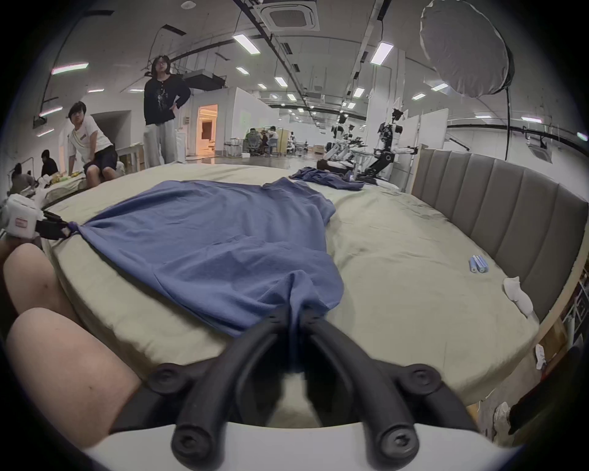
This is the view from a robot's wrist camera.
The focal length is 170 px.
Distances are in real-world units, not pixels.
Pixel (432, 315) and pixel (274, 188) sit about 47.7 cm from each other.
Pixel (363, 244) and pixel (403, 337) sit about 20.1 cm from each other.
Pixel (242, 254) and pixel (246, 181) sit about 52.9 cm from each other.
The nearer to the camera, of pixel (403, 337) and pixel (363, 244), is pixel (403, 337).
The distance between the lens and pixel (198, 317) is 14.0 cm.
